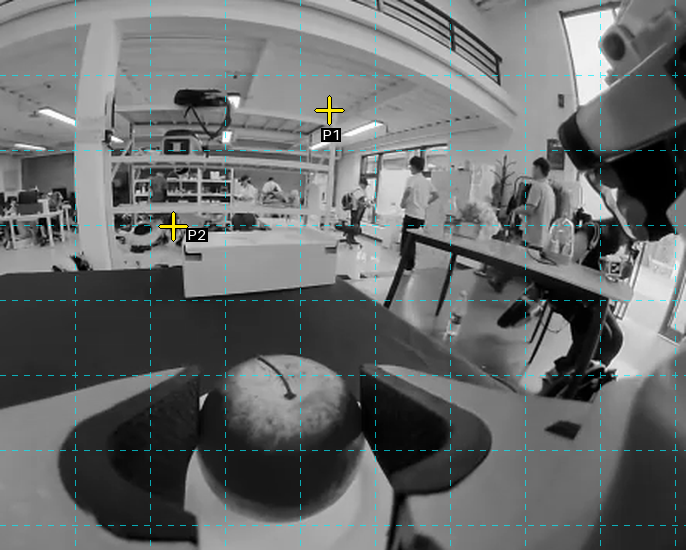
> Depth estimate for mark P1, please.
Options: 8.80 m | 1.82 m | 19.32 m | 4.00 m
4.00 m
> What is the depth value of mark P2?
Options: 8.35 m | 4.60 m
4.60 m
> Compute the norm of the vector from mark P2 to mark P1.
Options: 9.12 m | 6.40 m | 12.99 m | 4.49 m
4.49 m
